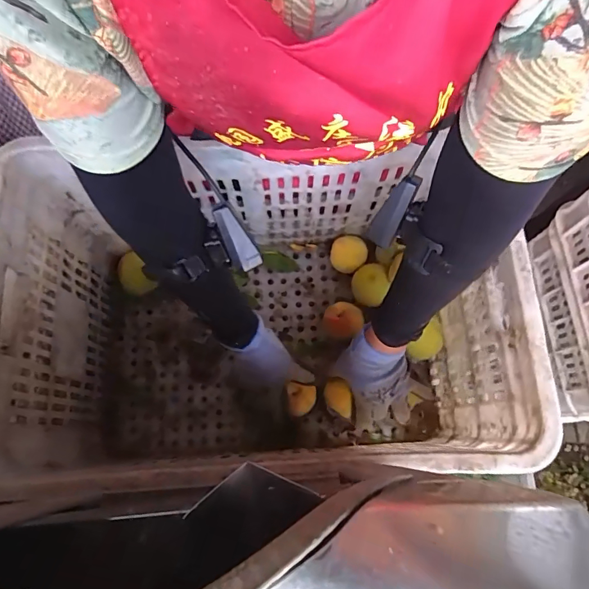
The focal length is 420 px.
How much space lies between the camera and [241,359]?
25.62 inches

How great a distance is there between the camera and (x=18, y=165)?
1.535ft

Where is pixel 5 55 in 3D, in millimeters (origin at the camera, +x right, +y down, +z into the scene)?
(-163, -134, 246)

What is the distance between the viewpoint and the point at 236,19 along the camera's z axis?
22.1 cm

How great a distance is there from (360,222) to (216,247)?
278 mm

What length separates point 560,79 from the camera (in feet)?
0.754

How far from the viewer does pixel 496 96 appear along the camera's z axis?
25.7 cm

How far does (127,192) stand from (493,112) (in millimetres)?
288

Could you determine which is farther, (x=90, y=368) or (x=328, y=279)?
(x=328, y=279)

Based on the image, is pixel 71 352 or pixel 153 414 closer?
pixel 71 352

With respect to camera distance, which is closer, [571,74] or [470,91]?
[571,74]

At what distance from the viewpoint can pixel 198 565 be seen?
0.246 m

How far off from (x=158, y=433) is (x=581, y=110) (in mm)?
606

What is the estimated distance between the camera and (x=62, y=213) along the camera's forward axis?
550 mm

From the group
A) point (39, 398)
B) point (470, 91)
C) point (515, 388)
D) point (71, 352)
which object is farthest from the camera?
point (71, 352)

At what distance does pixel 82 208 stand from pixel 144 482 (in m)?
0.383

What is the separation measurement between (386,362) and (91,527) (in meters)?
0.352

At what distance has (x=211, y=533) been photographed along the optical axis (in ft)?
0.838

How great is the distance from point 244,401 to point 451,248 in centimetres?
39.2

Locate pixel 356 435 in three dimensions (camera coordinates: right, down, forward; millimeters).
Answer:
(91, 209, 612)

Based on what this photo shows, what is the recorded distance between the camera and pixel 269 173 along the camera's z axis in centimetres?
49.5

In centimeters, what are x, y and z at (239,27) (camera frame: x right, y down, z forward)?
(-2.8, -13.4, 22.4)

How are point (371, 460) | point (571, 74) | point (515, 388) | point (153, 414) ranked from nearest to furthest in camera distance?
point (571, 74), point (371, 460), point (515, 388), point (153, 414)
